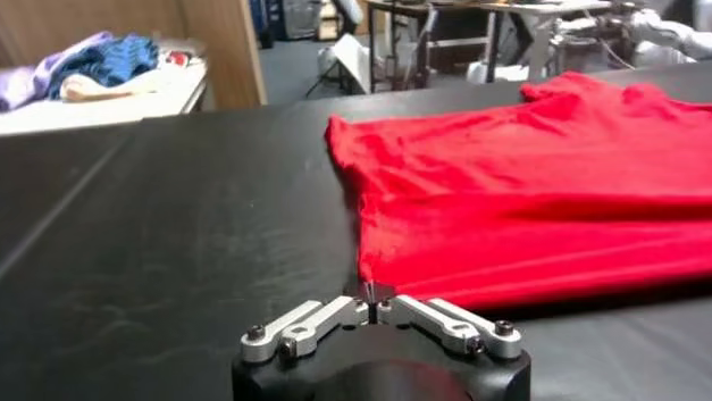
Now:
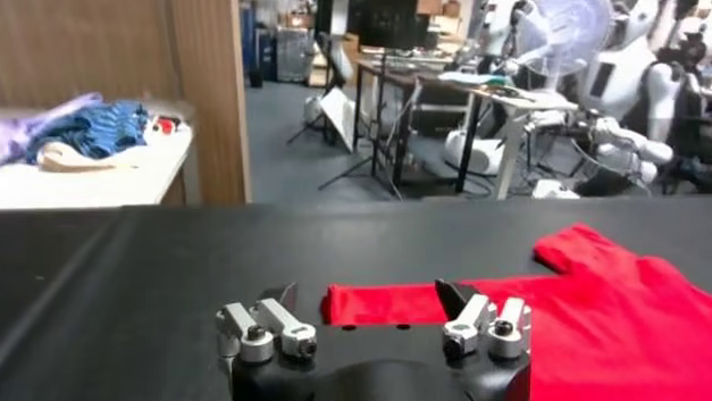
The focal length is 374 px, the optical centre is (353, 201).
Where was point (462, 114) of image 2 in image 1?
[482, 46]
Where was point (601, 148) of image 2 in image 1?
[639, 48]
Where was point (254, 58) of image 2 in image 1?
[262, 18]
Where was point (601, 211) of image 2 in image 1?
[638, 77]
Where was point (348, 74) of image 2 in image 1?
[357, 16]
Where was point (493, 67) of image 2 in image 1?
out of view
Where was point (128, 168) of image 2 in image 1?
[146, 94]
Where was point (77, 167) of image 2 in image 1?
[97, 96]
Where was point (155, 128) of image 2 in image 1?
[168, 61]
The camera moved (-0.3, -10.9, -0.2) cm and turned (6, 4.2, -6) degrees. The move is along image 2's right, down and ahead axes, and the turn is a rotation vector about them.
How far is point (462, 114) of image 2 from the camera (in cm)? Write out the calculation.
In image 1: (482, 46)
Lens distortion: small
With the camera's turn undone = (482, 46) rotated by (-6, -4.2, 6) degrees = (461, 105)
Shift in y = 105 - 114 = -9 px, too small to triangulate
Depth ≈ 387.1 cm
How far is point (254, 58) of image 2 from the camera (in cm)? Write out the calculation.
In image 1: (262, 18)
Lens distortion: small
With the camera's turn undone = (262, 18) rotated by (-6, -4.2, 6) degrees = (255, 52)
Shift in y = 52 - 58 = -6 px, too small to triangulate
Depth ≈ 655.0 cm
